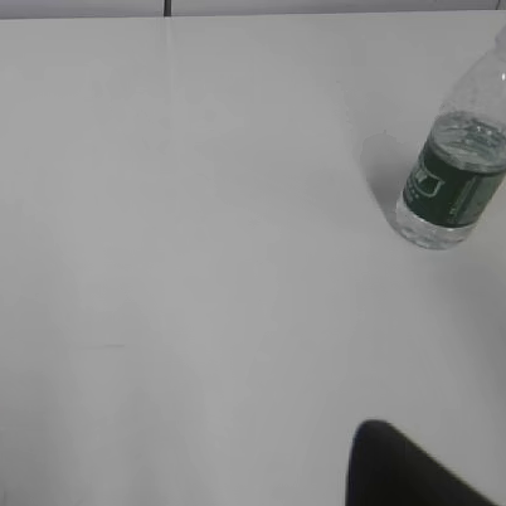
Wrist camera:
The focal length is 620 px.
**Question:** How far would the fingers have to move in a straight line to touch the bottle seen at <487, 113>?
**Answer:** ~36.2 centimeters

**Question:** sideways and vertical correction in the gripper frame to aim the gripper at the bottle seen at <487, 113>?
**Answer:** right: 19.7 centimeters, then up: 3.0 centimeters

